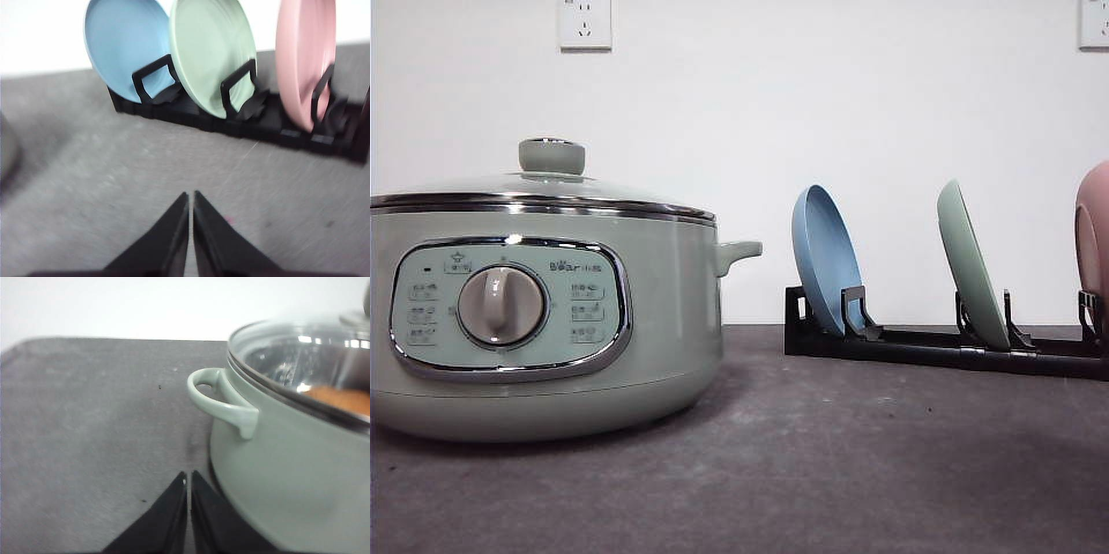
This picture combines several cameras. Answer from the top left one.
> Give me the range from the camera to the blue plate at pixel (124, 48). In m, please. No need to be exact. Format: JSON
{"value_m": 0.46}
> If you measured from the camera, how much farther would point (203, 142) be than point (131, 188) (m)? No need to be exact. Format: JSON
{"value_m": 0.06}
> Estimate the distance that separates the pink plate at pixel (303, 57) and the blue plate at pixel (124, 48). In m, please. No need to be exact. Format: JSON
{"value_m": 0.29}
> Distance from point (203, 142) to point (165, 261) (m)? No need to be exact. Format: JSON
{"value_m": 0.30}
> Depth reading at point (62, 84) (m)? No need to be exact. Format: JSON
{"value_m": 0.68}
> Please tell me the depth of point (324, 25) as seen from the camera. In m, please. No need to be exact. Format: JSON
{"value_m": 0.36}
> Say the depth of the pink plate at pixel (303, 57). In m, please. No need to be exact. Format: JSON
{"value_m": 0.35}
